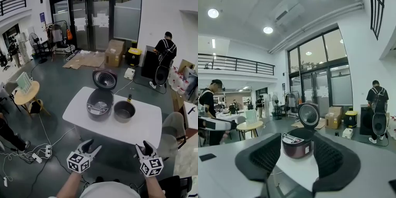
- How far does the camera sit from point (x=252, y=63)?
- Somewhere near 4.12 metres.
- Answer this for the image: point (x=265, y=63) closer to the camera than the cooker at pixel (x=296, y=149)? Return a boolean.
- False
- Relative to the camera, is point (x=282, y=58) farther off than point (x=321, y=38)? Return a boolean.
- True
- What's the range from the camera to point (x=301, y=85)?
- It's about 4.36 metres away.
- Can you tell how far point (x=305, y=94) is from the camera?
- Point (x=305, y=94) sits about 4.30 metres away.
- Does point (x=283, y=58) sit beyond the 10 metres mark from the camera? Return a boolean.
- False
